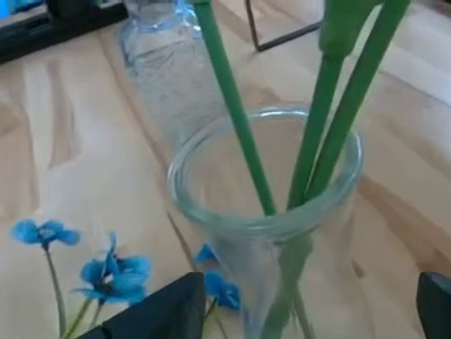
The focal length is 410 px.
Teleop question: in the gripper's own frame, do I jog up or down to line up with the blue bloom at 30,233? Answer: down
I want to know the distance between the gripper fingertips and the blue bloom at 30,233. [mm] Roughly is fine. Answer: 208
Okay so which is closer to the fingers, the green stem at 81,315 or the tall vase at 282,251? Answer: tall vase
